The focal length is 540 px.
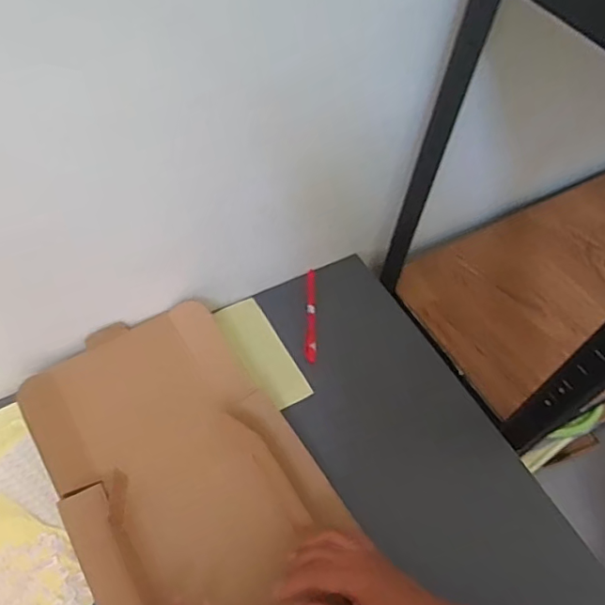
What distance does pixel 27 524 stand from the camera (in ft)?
1.717

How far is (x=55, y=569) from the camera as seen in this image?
500mm

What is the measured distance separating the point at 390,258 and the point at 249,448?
1.073 ft

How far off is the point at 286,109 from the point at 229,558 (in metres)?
0.476

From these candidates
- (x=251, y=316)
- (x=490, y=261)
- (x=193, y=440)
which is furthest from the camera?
(x=490, y=261)

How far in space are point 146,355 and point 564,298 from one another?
0.569 meters

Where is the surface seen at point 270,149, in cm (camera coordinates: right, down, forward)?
(-4.1, -17.4, 65.0)

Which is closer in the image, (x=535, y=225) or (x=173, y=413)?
(x=173, y=413)

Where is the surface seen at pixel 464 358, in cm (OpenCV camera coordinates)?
(20.5, 7.5, 71.8)

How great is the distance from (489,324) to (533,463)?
0.422m

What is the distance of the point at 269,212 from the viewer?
2.258ft

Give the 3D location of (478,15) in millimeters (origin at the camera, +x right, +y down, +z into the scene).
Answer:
(142, -234, 491)

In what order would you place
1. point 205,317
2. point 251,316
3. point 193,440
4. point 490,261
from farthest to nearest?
point 490,261
point 251,316
point 205,317
point 193,440

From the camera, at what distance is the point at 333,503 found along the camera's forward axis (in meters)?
0.530

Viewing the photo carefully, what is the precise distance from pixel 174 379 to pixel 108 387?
0.249ft

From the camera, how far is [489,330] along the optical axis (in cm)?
74.8

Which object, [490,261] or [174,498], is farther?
[490,261]

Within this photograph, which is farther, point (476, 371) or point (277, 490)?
point (476, 371)

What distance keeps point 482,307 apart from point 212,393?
0.395 metres

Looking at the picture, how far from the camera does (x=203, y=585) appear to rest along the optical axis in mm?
487

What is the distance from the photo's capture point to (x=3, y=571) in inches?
19.48

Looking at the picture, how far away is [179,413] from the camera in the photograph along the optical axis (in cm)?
58.2

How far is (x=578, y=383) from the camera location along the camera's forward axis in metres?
0.547
